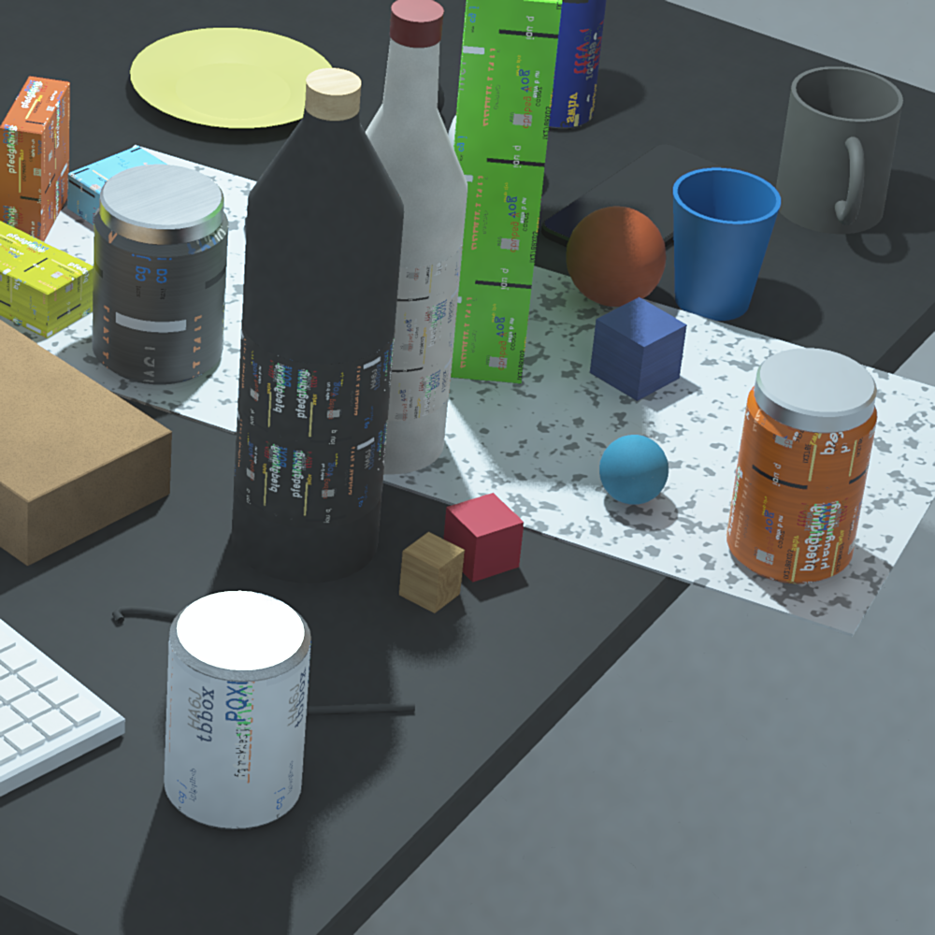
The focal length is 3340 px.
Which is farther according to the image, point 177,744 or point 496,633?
point 496,633

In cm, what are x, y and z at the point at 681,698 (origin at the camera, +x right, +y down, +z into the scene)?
(19.8, 21.4, 308.9)

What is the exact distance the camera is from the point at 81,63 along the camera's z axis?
2.458 m

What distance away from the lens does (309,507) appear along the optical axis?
1933 mm

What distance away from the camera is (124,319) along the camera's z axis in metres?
2.088

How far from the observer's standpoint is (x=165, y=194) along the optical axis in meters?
2.080

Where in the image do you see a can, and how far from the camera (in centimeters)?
(236,710), 173.0 centimeters

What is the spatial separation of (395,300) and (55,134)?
42.8 centimetres

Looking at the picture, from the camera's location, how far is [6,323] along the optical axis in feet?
6.822

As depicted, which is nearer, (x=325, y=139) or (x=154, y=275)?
(x=325, y=139)

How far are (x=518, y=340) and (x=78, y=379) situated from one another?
28.8 cm

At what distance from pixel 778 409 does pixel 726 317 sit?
309 millimetres

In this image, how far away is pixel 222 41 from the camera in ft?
8.125

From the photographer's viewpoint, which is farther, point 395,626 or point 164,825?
point 395,626

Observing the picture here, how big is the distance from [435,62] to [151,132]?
0.501 meters

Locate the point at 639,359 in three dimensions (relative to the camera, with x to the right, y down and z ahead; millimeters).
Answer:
(109, -69, 2130)

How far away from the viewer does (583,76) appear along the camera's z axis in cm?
240.6

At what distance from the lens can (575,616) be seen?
195.9 cm
